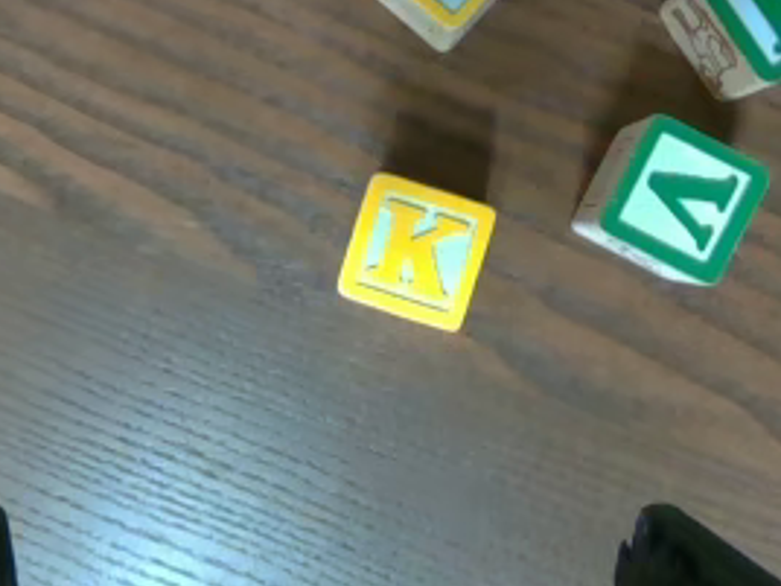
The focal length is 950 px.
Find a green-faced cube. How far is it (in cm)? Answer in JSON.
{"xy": [674, 190], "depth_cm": 21.5}
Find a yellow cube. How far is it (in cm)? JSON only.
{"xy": [424, 228], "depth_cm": 21.8}
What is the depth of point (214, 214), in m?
0.25
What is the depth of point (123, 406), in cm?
25.4
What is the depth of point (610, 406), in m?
0.24
